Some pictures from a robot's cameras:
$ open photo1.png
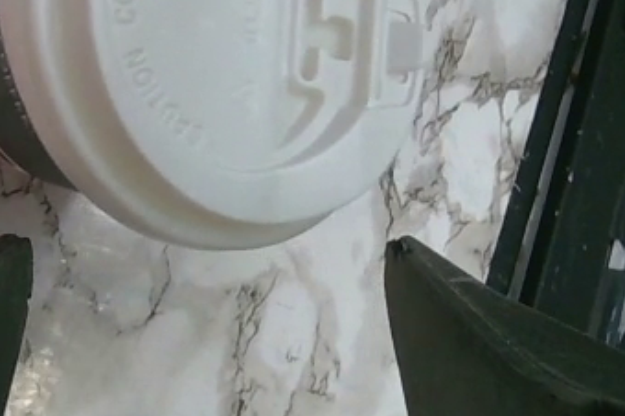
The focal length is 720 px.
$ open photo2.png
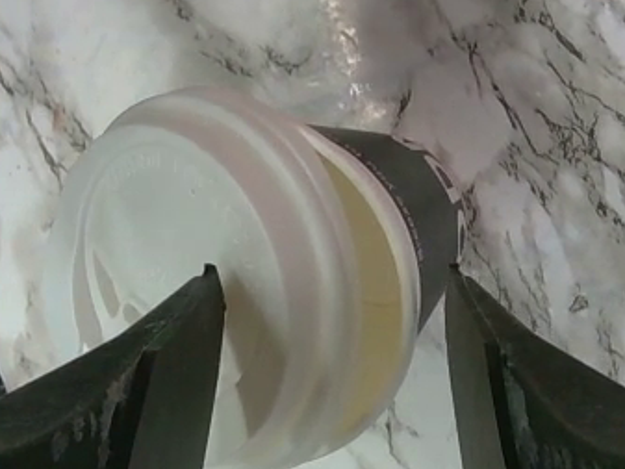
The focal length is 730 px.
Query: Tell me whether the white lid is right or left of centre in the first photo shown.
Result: left
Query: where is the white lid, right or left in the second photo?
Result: left
